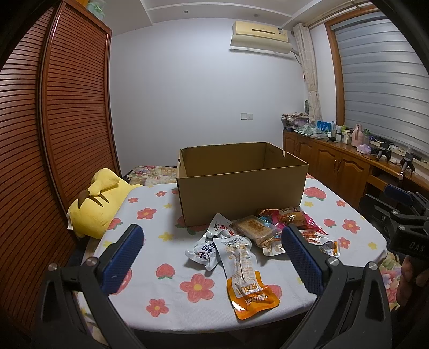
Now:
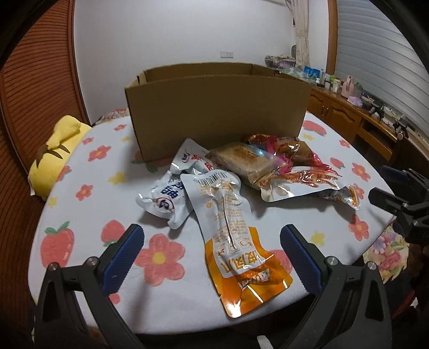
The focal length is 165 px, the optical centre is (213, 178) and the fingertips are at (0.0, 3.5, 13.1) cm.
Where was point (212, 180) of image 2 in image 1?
[233, 243]
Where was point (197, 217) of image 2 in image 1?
[223, 264]
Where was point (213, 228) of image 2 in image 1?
[232, 271]
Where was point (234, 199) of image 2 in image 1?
[246, 254]
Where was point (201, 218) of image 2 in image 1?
[225, 265]
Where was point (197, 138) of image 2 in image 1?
[224, 212]
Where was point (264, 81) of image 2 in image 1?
[271, 171]
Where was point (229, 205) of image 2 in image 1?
[243, 258]
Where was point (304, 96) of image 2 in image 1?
[302, 176]
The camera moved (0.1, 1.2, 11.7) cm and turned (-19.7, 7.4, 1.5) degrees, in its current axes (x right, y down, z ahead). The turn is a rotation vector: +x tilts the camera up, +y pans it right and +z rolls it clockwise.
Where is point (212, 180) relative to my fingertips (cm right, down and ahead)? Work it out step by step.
Same point in image 1: (233, 243)
Lens distortion: small
Without the rotation = (233, 243) rotated by (19.7, -7.4, -1.5) degrees = (212, 183)
Shift in y = 183 - 180 = 3 px, too small to triangulate
Depth ≈ 18.8 cm
Right of the camera = (x - centre x) · depth / focal length = (212 - 213) · 18.8 / 165 = -0.1 cm
Down from the camera = (y - centre y) · depth / focal length = (180 - 178) · 18.8 / 165 = 0.2 cm
From the fingertips = (right, down, depth) - fingertips = (-0.1, 0.2, 18.8) - (0.0, 3.5, 13.1) = (-0.1, -3.3, 5.7) cm
Is that point where the fingertips would close? no
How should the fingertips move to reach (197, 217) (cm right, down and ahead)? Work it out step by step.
Same point in image 1: (223, 264)
Lens distortion: too large to triangulate
Depth ≈ 17.1 cm
Right of the camera = (x - centre x) · depth / focal length = (197 - 213) · 17.1 / 165 = -1.7 cm
Down from the camera = (y - centre y) · depth / focal length = (217 - 178) · 17.1 / 165 = 4.0 cm
From the fingertips = (right, down, depth) - fingertips = (-1.7, 4.0, 17.1) - (0.0, 3.5, 13.1) = (-1.7, 0.5, 4.0) cm
Is that point where the fingertips would close? no
